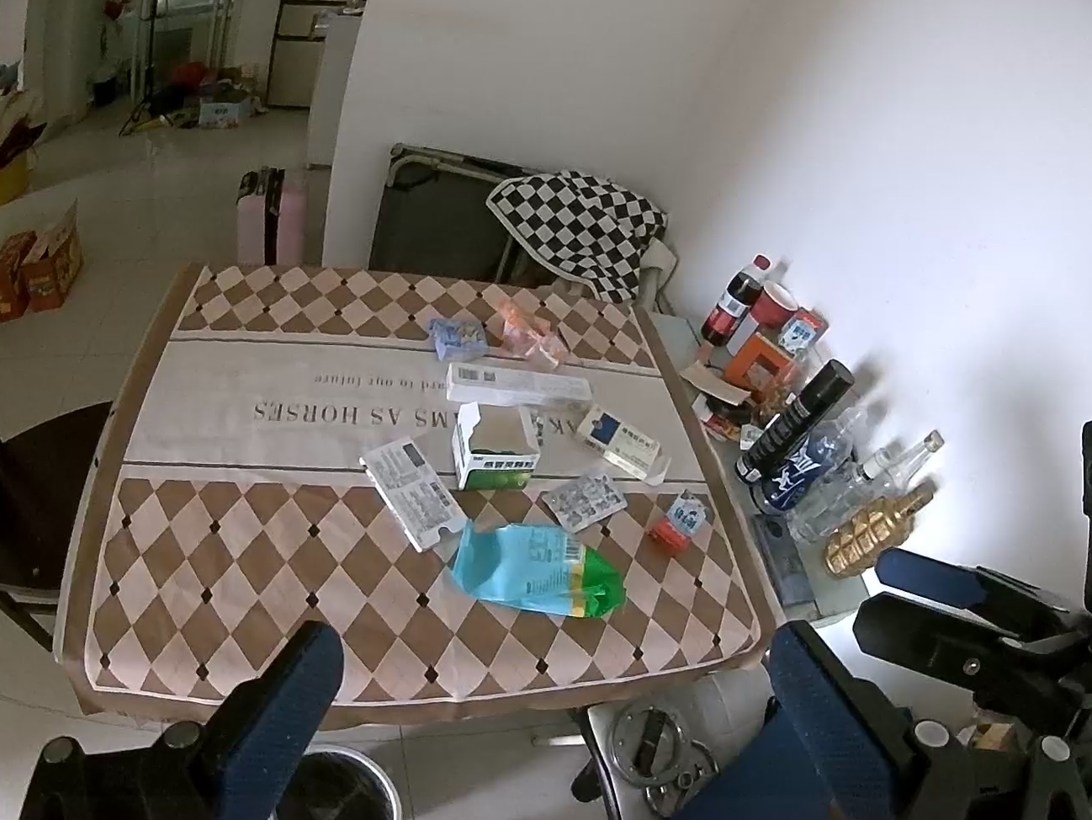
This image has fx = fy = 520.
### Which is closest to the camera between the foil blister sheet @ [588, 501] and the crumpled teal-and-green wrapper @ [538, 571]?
the crumpled teal-and-green wrapper

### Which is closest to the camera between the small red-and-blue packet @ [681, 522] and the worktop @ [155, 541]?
the worktop

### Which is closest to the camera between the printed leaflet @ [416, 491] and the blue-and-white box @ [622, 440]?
the printed leaflet

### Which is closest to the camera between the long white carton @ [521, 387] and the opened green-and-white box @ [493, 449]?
the opened green-and-white box

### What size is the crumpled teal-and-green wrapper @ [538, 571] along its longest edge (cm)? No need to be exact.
close to 18cm

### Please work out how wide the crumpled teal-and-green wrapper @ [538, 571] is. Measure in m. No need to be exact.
I'd say 0.09m.

